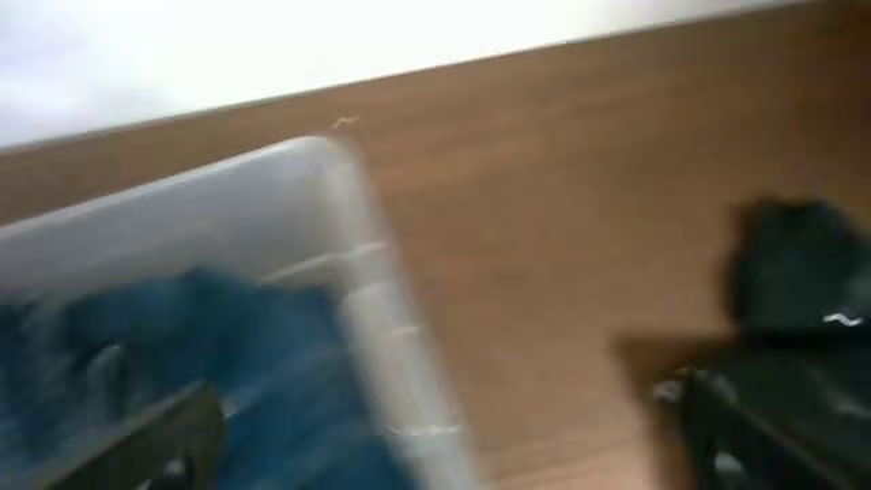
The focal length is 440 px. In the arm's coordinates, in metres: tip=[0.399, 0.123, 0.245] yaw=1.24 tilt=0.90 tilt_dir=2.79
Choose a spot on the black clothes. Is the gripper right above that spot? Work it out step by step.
Black clothes: pixel (803, 272)
Where the gripper would land: (425, 449)
Error right in the image ≈ 0.315 m
Error up in the image ≈ 0.133 m
Image right, in the arm's axes = (cos(yaw), sin(yaw)) = (cos(1.24), sin(1.24)) = (0.325, 0.946)
Image up, in the arm's axes = (-sin(yaw), cos(yaw)) = (-0.946, 0.325)
Move = error right × image right + error up × image up = 0.315 × (0.325, 0.946) + 0.133 × (-0.946, 0.325) = (-0.023, 0.341) m
New position = tip + move = (0.399, 0.123) + (-0.023, 0.341) = (0.376, 0.464) m
Distance to move = √((-0.023)² + 0.341²) = 0.342 m
Lined up (within 0.02 m)? 0.342 ≥ 0.02, so no
